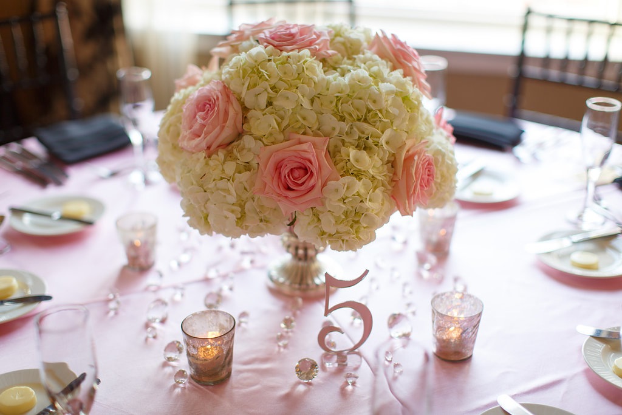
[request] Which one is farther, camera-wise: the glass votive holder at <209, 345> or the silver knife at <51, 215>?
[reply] The silver knife.
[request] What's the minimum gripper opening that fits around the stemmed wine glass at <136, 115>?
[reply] Around 5 cm.
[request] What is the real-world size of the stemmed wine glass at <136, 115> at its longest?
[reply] Around 19 cm.
